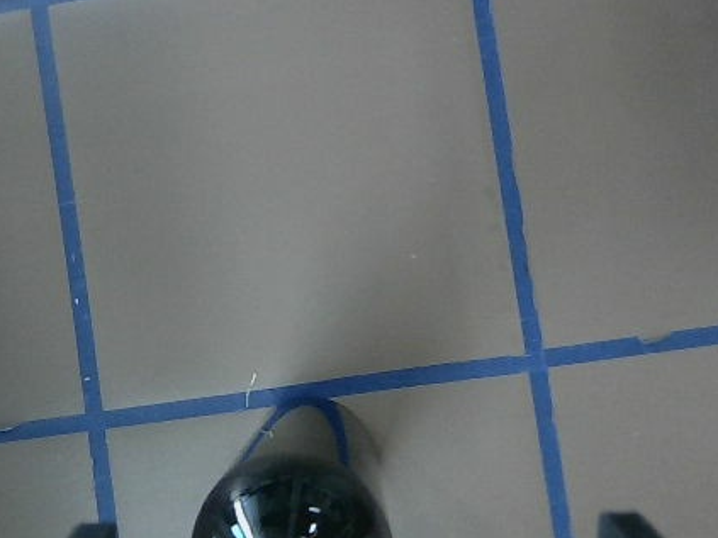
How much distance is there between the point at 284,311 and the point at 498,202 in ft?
0.425

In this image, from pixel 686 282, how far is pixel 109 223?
0.312 metres

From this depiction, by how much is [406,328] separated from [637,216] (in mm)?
136

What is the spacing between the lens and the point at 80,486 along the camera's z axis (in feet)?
1.400

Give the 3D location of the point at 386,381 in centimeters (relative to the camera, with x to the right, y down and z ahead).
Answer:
(1.4, 6.0, 42.7)

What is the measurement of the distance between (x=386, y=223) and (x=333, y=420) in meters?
0.109

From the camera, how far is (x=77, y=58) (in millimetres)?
427

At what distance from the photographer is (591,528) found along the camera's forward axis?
0.427 meters

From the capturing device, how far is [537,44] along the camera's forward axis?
0.427m

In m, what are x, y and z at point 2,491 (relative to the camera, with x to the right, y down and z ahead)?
(-0.198, 0.124, 0.427)

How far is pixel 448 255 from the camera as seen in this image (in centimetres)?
42.7

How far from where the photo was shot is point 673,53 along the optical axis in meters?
0.427

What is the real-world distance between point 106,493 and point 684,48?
1.294ft

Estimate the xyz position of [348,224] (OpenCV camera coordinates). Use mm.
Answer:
(-6, -24, 427)

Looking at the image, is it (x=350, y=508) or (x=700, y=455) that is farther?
(x=700, y=455)

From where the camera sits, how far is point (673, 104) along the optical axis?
1.402 ft

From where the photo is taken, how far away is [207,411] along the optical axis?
16.79 inches

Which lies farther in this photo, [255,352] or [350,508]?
[255,352]

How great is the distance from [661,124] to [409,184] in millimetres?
136

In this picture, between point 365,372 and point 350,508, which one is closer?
point 350,508

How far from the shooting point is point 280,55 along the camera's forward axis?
0.427 m
